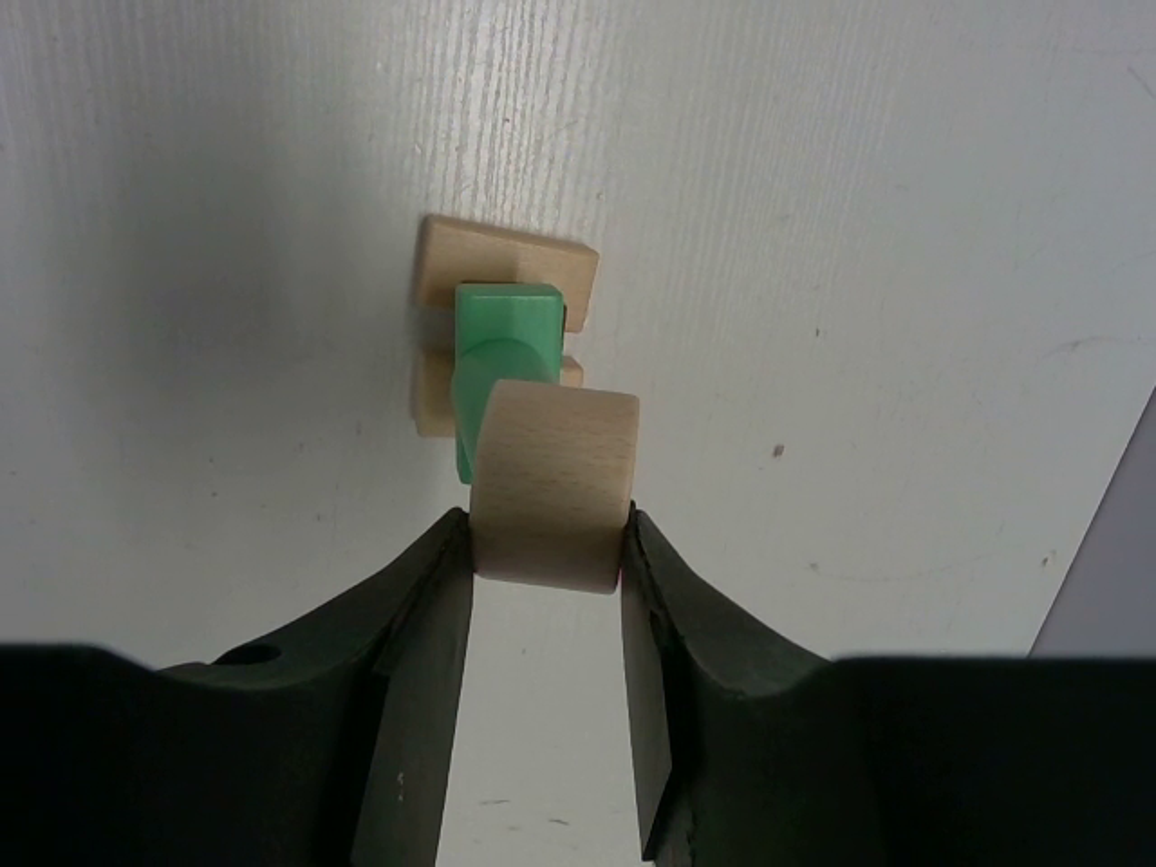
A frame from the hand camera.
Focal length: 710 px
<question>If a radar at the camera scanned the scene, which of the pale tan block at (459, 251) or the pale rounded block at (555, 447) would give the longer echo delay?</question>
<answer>the pale tan block</answer>
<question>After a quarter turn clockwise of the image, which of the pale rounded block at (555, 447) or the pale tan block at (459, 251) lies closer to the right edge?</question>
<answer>the pale tan block</answer>
